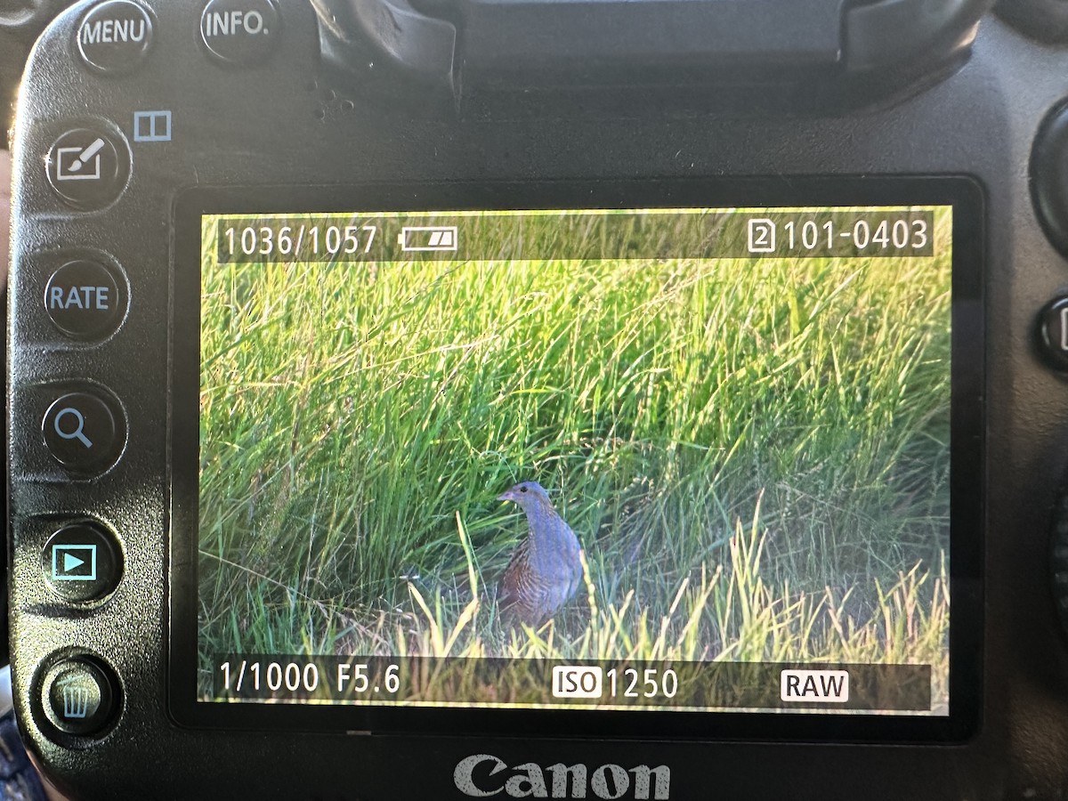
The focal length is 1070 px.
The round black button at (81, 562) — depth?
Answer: 99 millimeters
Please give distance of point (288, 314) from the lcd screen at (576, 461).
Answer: 29 millimeters
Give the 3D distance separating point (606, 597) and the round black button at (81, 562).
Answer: 49 millimeters
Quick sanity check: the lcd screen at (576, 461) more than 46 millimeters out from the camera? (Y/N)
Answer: Y
